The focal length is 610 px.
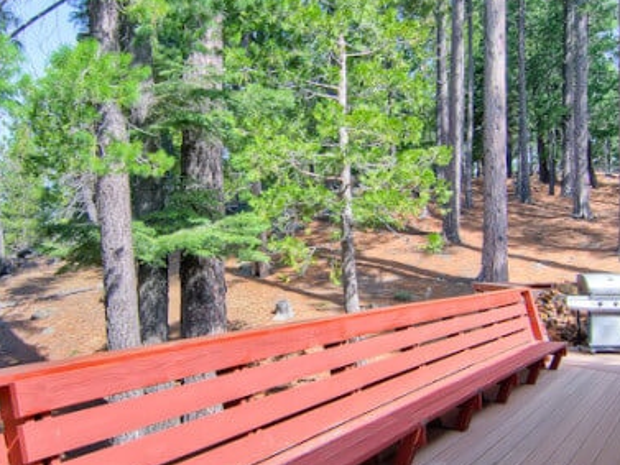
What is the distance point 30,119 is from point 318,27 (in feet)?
16.0

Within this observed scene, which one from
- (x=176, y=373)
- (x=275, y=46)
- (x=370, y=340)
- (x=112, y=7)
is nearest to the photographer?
(x=176, y=373)

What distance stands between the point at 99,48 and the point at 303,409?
15.5ft

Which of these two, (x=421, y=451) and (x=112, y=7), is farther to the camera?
(x=112, y=7)

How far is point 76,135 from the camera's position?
20.0 ft

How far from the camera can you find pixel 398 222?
935 centimetres

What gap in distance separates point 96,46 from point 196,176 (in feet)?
10.4

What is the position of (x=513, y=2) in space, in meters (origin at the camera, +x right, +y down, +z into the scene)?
(8.75, -9.87, 26.66)

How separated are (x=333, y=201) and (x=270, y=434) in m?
6.53

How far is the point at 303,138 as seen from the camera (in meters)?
9.56

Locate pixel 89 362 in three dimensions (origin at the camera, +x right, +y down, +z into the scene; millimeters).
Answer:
(-787, 465, 2140)

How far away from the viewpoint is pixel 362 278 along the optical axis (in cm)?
1536

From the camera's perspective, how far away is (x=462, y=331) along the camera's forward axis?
5.42 metres

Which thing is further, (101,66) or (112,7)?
(112,7)

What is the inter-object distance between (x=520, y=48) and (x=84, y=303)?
1673cm

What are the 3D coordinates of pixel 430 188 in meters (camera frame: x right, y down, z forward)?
(1.92, -0.70, 9.79)

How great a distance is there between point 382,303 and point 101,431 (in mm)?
11173

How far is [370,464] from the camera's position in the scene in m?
3.72

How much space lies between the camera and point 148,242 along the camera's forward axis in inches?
298

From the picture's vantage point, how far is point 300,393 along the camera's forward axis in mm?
3240

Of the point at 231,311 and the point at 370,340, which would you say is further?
the point at 231,311

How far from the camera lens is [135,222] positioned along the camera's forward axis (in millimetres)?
7883

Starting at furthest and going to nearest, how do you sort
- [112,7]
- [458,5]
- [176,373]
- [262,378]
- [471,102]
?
1. [471,102]
2. [458,5]
3. [112,7]
4. [262,378]
5. [176,373]
